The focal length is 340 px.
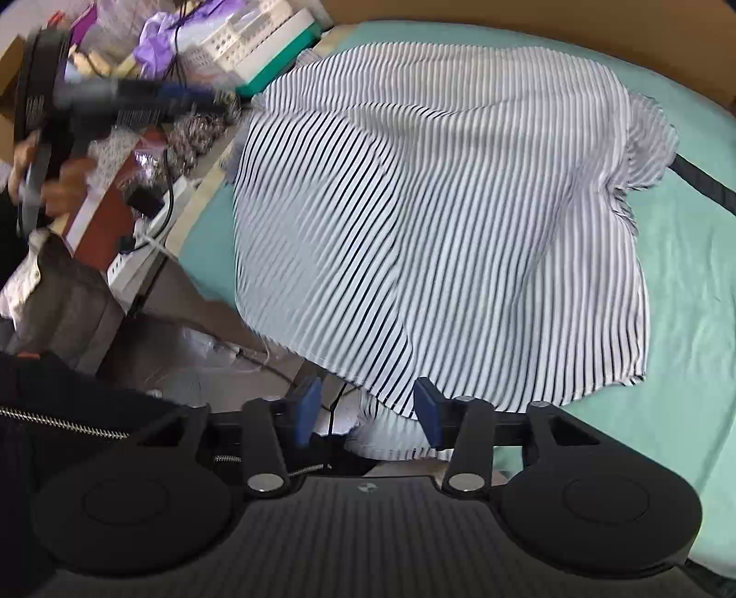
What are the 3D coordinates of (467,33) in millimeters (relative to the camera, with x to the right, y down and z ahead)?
(131, -371, 343)

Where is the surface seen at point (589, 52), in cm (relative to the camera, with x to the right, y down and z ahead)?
(27.0, -31.3, 26.8)

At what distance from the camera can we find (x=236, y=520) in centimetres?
4.6

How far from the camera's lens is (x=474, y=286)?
243mm

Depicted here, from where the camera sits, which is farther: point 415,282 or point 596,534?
point 415,282

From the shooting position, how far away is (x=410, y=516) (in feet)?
0.158

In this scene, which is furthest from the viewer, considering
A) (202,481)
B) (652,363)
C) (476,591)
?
(652,363)

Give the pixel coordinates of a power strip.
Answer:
(139, 257)

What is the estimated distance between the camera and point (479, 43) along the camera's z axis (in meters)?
0.329

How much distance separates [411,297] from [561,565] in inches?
8.79

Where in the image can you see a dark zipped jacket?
(69, 413)

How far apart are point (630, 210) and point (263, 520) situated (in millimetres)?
305

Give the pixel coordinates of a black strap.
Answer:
[704,184]

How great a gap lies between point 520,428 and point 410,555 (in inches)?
2.25

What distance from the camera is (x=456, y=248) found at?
9.80 inches

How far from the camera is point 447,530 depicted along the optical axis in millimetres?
45

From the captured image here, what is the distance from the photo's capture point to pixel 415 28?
38.0cm

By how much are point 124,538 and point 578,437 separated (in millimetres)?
100

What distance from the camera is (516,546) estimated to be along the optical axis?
39 millimetres

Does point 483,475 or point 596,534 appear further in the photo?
point 483,475
